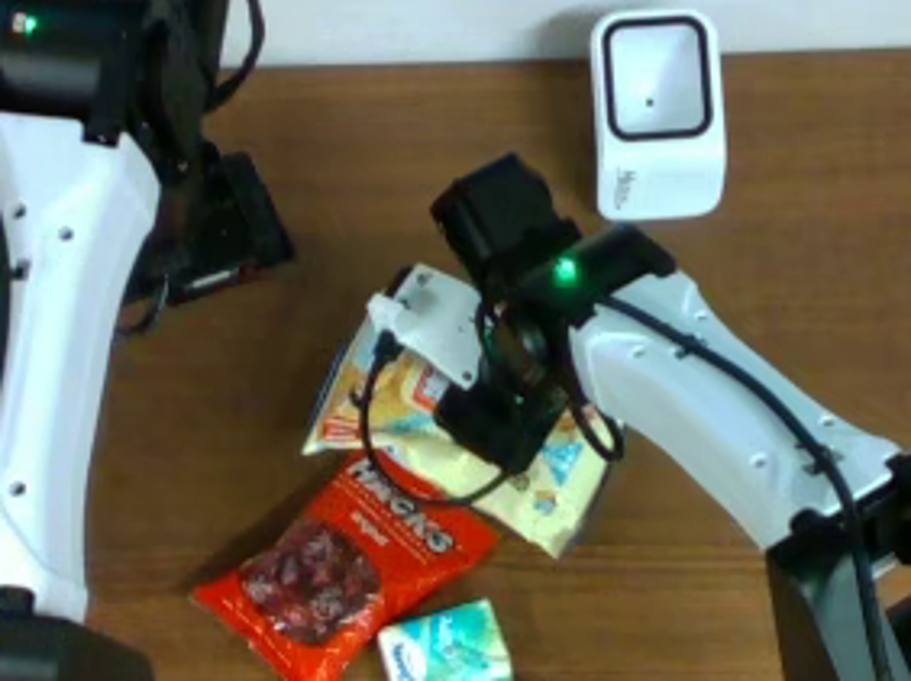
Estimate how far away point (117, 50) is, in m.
0.536
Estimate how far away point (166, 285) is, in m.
0.712
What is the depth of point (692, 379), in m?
0.643
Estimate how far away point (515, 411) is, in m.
0.862
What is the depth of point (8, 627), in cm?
48.5
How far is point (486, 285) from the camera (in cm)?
79.9
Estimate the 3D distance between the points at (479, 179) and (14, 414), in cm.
33.4
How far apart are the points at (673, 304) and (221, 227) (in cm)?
22.6
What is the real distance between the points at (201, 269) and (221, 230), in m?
0.022
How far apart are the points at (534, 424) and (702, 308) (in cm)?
22.4
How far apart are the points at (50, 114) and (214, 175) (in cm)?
20.0
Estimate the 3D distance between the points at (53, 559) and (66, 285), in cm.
9.7
